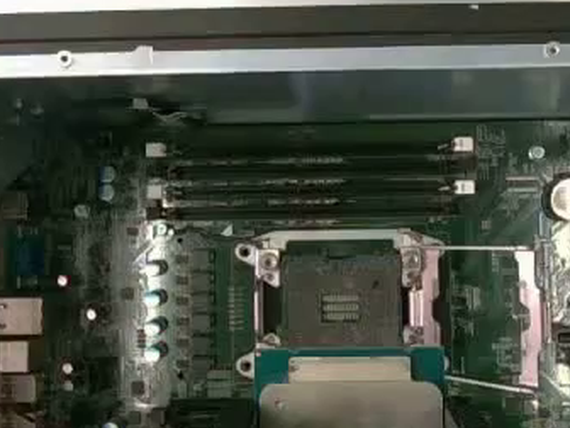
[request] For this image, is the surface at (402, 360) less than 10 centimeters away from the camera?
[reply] No.
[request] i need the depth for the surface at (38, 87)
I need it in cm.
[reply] 26.0 centimeters.
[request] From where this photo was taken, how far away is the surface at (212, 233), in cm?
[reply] 33.7 centimeters.
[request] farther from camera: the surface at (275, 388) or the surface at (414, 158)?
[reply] The surface at (414, 158).
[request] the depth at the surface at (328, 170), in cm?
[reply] 33.3 centimeters.
